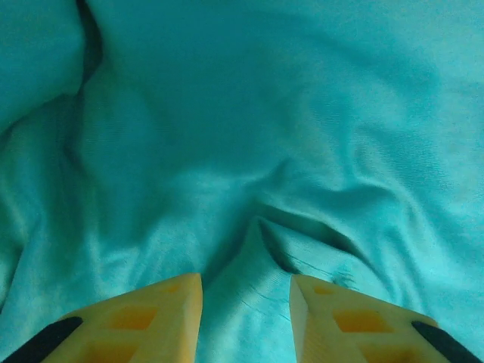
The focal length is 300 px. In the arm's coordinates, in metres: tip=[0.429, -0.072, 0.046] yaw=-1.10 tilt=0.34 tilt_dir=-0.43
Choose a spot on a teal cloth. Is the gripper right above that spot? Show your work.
Teal cloth: at (247, 144)
Going straight down, the gripper lands at: (227, 246)
Gap right in the image: about 0.009 m
Gap up in the image: about 0.042 m
Image right, in the arm's axes = (cos(yaw), sin(yaw)) = (cos(-1.10), sin(-1.10)) = (0.454, -0.891)
Image up, in the arm's axes = (-sin(yaw), cos(yaw)) = (0.891, 0.454)
Move = gap right * image right + gap up * image up = 0.009 * (0.454, -0.891) + 0.042 * (0.891, 0.454) = (0.042, 0.011) m
Goal = tip + move = (0.429, -0.072) + (0.042, 0.011) = (0.471, -0.061) m
Length of the move = sqrt(0.042^2 + 0.011^2) = 0.043 m
Lined up (within 0.02 m)? 0.043 >= 0.02, so no
